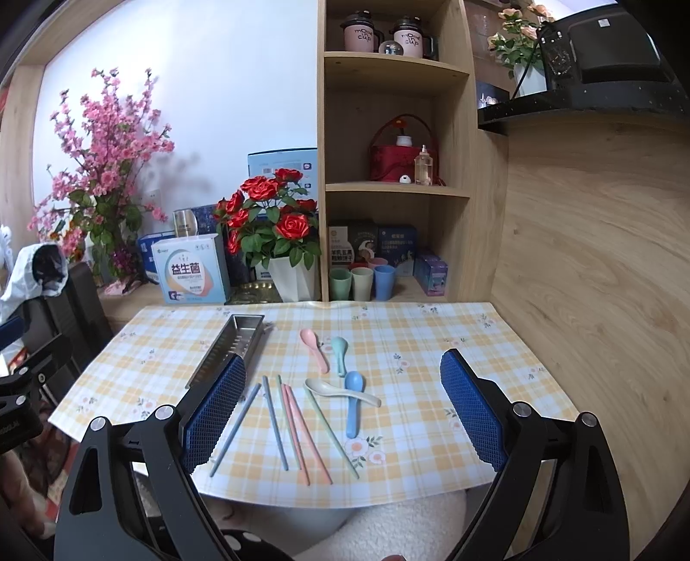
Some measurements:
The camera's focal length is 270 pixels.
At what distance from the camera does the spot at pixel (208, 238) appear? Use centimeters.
About 79.5 cm.
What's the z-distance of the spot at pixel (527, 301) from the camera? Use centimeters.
About 59.7 cm.
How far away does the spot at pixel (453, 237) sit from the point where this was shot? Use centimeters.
About 81.2 cm.
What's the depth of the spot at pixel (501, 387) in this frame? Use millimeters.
About 465 mm.
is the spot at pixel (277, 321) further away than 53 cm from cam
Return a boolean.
True
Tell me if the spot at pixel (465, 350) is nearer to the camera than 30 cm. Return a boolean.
False
